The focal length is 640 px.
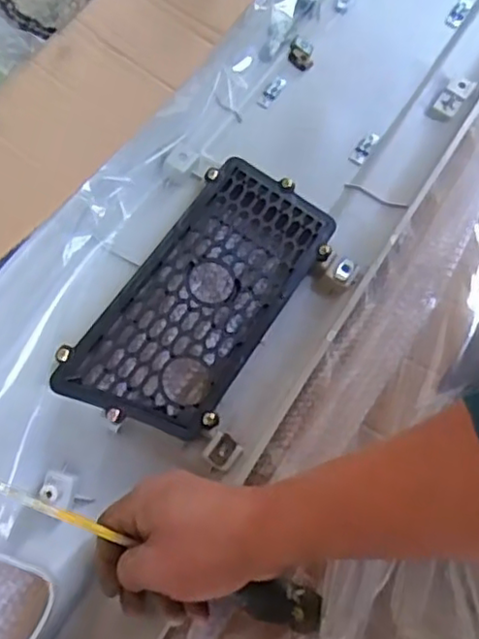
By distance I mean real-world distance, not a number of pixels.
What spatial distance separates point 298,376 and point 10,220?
0.925 feet

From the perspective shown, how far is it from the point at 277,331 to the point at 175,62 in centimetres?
26.8

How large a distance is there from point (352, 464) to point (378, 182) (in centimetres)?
34.2

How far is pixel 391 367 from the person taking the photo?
51.8 centimetres

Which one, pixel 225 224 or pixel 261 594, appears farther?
pixel 225 224

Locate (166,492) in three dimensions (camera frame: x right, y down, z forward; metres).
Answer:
(-0.051, 0.115, 0.443)

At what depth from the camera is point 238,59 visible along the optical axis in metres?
0.606

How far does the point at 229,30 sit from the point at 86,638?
528 millimetres

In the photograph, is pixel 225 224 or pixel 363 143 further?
pixel 363 143

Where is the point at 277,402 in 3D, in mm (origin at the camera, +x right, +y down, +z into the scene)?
(30, 68, 557)

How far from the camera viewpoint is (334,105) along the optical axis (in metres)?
0.674

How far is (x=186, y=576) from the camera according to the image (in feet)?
1.374

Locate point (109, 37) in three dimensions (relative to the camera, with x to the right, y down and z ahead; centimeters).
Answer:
(-12.2, -26.5, 56.8)

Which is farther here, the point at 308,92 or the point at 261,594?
the point at 308,92

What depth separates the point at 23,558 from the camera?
0.468 metres

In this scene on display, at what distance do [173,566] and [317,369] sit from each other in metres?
0.211

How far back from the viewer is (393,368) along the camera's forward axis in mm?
519

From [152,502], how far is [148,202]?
283mm

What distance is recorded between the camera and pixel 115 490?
1.733 feet

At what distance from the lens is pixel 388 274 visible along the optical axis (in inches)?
23.45

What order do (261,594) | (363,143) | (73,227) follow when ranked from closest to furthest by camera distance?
(261,594) < (73,227) < (363,143)

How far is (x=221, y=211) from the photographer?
58.3 cm

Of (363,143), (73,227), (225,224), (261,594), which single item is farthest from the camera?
(363,143)
